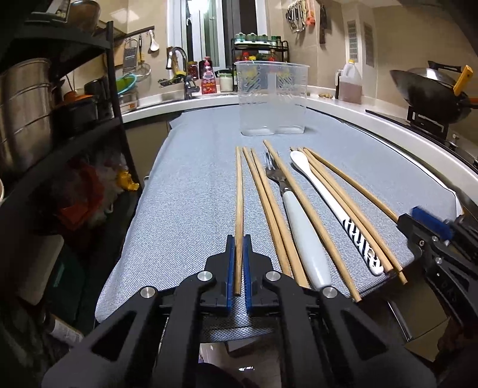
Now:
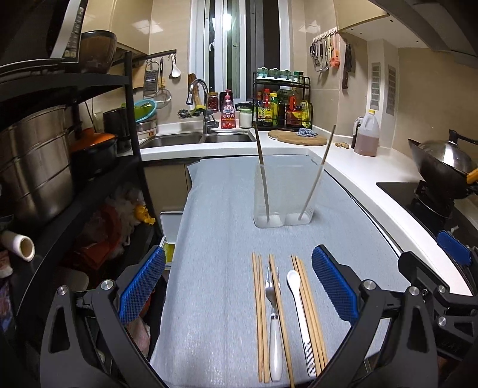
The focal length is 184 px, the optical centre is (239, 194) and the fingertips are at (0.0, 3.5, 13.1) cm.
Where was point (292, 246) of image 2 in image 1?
[288, 144]
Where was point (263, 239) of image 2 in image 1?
[253, 141]
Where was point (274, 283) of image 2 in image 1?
[277, 162]
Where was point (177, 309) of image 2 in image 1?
[144, 204]
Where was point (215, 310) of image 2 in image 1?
[198, 196]
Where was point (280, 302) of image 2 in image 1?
[289, 176]
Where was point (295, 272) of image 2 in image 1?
[300, 153]
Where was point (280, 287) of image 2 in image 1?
[284, 166]
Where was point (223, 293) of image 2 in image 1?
[209, 178]
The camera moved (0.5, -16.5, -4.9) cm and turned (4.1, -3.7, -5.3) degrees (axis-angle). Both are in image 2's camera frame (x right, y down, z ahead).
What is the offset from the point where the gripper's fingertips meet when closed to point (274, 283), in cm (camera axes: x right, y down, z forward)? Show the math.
Match in image 1: (277, 162)
Lens distortion: too large to triangulate
Depth by eye ~ 26.9 cm
Right of the camera ~ 5.7 cm
Down from the camera ~ 14.5 cm
From the fingertips = (right, down, depth) - fingertips = (5.7, 14.5, 26.9) - (0.0, 3.5, 13.1) = (5.7, 11.0, 13.8) cm
Between the fingers? no
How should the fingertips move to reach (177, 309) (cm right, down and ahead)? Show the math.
Match in image 1: (144, 204)
Lens distortion: too large to triangulate
Depth by eye ~ 23.4 cm
Right of the camera ~ -9.8 cm
Down from the camera ~ 17.9 cm
From the fingertips = (right, down, depth) - fingertips = (-9.8, 17.9, 23.4) - (0.0, 3.5, 13.1) = (-9.8, 14.4, 10.3) cm
Between the fingers? no
